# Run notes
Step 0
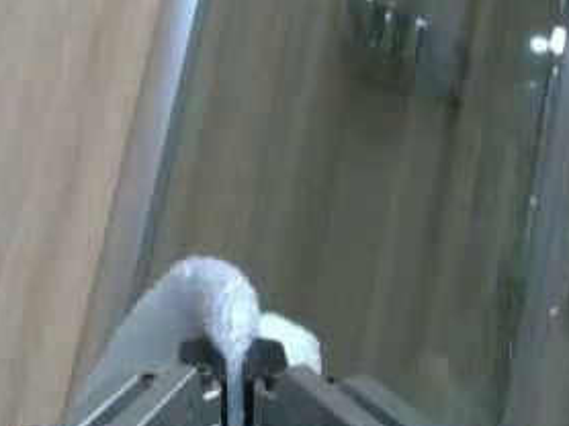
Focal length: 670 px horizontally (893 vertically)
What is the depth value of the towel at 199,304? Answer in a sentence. From where the picture was taken, the towel at 199,304 is about 187 millimetres away.
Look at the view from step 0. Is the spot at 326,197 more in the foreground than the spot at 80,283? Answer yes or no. no
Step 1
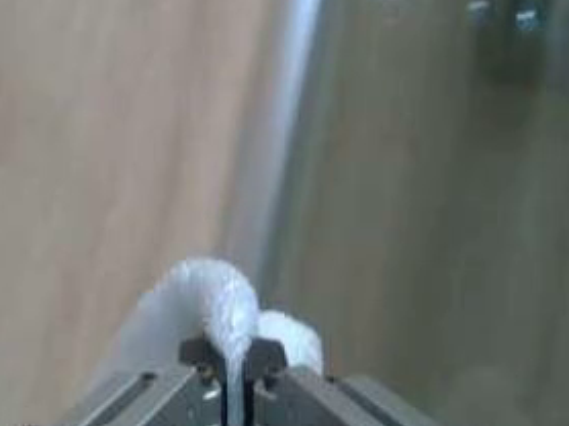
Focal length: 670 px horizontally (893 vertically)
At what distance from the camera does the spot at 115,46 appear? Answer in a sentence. The depth of the spot at 115,46 is 370 millimetres.
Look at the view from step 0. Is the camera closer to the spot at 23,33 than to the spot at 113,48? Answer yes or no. yes
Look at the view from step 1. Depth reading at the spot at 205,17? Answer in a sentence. The photo places the spot at 205,17 at a depth of 444 millimetres.
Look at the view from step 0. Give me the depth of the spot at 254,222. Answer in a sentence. The spot at 254,222 is at a depth of 650 millimetres.
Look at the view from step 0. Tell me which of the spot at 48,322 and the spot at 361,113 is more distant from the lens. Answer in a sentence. Of the spot at 48,322 and the spot at 361,113, the one with the larger depth is the spot at 361,113.
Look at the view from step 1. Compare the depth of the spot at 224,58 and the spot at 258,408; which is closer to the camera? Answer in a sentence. The nearer to the camera, of the spot at 224,58 and the spot at 258,408, is the spot at 258,408.
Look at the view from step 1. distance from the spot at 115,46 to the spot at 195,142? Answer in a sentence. The distance separating the spot at 115,46 and the spot at 195,142 is roughly 98 millimetres.
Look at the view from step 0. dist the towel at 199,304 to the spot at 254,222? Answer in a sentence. Between the towel at 199,304 and the spot at 254,222, the distance is 464 millimetres.
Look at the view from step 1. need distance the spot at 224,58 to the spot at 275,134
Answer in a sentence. The spot at 275,134 lies at a distance from the spot at 224,58 of about 66 millimetres.
